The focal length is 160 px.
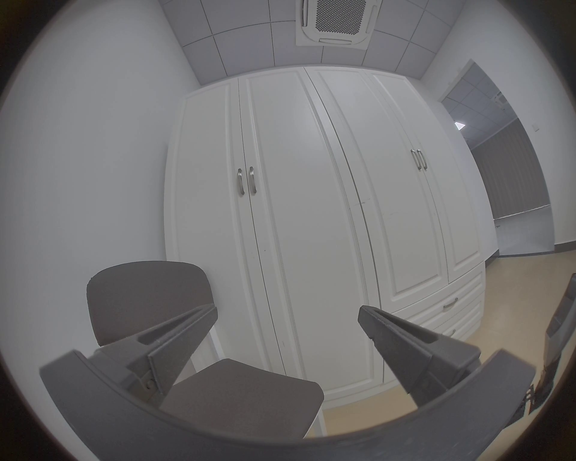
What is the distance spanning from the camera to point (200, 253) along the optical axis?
53.2cm

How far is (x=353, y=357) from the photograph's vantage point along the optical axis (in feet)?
1.54

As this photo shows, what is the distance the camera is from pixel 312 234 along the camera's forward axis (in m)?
0.53

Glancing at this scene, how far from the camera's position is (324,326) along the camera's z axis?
0.49 m

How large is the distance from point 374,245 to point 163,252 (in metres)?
1.03

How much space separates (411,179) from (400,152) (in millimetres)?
139

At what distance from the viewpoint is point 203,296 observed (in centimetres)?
45.8

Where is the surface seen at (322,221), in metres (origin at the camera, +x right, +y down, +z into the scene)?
(0.123, -0.034, 0.537)

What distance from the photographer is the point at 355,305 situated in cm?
49.7

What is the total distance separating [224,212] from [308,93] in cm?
71.1

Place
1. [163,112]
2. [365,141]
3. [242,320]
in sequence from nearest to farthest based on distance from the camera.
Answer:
[242,320] → [365,141] → [163,112]

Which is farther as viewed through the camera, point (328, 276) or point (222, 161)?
point (222, 161)

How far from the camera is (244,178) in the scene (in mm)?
563

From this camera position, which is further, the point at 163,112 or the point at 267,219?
the point at 163,112

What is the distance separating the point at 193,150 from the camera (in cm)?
59.1

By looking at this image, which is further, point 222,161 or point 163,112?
point 163,112

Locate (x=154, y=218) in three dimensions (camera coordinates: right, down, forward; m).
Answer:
(-0.742, -0.071, 0.698)

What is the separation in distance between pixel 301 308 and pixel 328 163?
543 millimetres

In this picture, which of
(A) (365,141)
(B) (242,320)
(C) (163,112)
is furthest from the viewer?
(C) (163,112)

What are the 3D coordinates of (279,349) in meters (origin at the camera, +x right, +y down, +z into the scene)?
(-0.030, 0.433, 0.483)

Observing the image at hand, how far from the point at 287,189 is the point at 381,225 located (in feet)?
1.24

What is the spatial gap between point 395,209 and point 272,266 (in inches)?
20.61

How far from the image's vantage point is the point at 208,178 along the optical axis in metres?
0.57
